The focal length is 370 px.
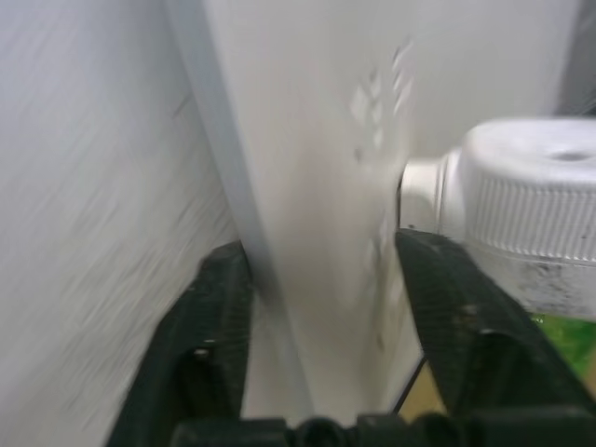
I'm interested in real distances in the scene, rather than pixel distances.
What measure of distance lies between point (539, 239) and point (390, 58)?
0.205 ft

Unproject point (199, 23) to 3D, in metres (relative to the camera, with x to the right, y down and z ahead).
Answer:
(-0.019, -0.038, 0.070)

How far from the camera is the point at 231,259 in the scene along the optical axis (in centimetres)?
8.6

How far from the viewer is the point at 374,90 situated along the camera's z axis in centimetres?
10.4

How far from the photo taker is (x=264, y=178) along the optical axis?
8.4 cm

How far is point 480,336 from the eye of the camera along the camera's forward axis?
62 millimetres

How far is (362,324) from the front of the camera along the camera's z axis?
11.9cm

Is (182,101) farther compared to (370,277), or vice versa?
(370,277)

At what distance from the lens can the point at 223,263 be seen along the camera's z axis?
3.36 inches

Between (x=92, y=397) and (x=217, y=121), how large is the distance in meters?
0.076

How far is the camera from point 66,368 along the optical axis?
87 millimetres

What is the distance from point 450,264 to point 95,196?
0.077m

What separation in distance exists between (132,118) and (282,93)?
0.033 m

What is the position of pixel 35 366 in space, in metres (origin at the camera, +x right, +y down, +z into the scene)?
(-0.058, 0.032, 0.082)

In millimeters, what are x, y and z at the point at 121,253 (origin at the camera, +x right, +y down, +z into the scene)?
(-41, 7, 87)

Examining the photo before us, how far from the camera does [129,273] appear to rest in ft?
0.293

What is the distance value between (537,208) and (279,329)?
0.068m

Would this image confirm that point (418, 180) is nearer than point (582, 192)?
No

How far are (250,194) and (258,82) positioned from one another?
24 millimetres

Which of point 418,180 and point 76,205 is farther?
point 418,180

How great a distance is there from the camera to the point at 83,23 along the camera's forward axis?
0.070 m
